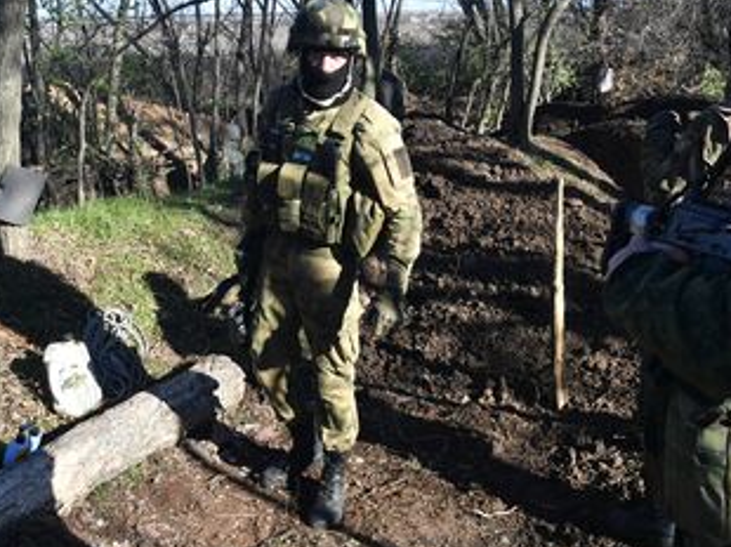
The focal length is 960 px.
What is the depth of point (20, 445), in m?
4.248
